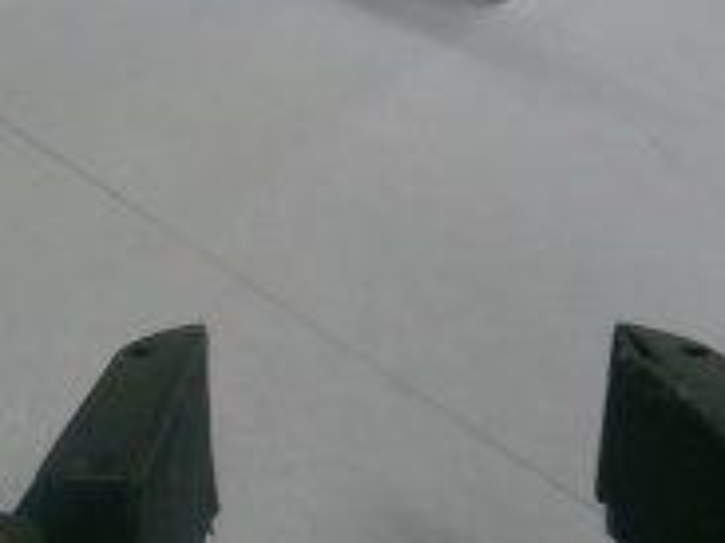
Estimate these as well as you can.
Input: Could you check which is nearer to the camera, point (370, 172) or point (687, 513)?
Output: Point (687, 513).
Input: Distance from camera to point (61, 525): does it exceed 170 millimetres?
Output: Nope.
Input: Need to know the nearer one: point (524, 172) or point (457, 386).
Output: Point (457, 386).
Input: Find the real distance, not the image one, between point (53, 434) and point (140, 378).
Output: 73 millimetres.
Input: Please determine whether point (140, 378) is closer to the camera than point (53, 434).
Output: Yep.
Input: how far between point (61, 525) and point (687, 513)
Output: 59 millimetres.
